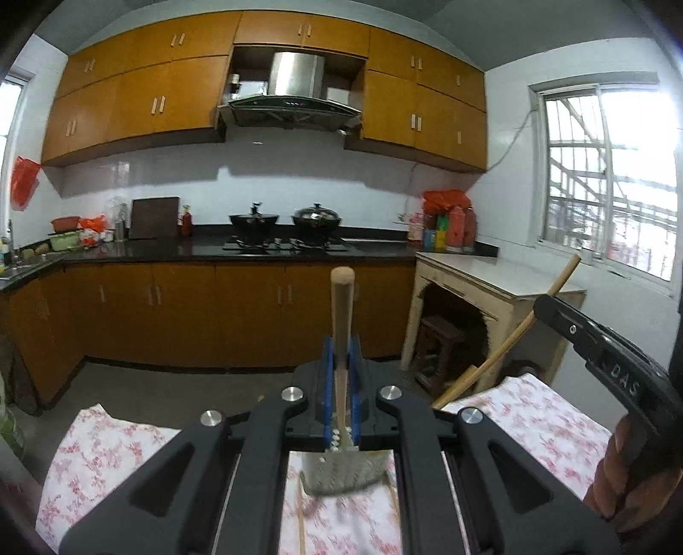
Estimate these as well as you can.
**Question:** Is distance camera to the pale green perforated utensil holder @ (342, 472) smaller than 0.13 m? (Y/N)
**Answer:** N

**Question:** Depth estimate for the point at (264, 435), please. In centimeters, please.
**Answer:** From the viewpoint of this photo, the point at (264, 435) is 6.1 cm away.

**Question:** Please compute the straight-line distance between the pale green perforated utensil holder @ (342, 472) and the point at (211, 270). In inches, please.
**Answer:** Measured point to point, the pale green perforated utensil holder @ (342, 472) and the point at (211, 270) are 48.7 in apart.

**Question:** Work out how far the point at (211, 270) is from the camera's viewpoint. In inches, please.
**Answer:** The camera sees the point at (211, 270) at a depth of 50.1 in.

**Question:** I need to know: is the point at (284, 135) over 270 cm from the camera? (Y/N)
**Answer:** N

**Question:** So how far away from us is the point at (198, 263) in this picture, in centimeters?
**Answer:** The z-distance from the camera to the point at (198, 263) is 124.1 cm.

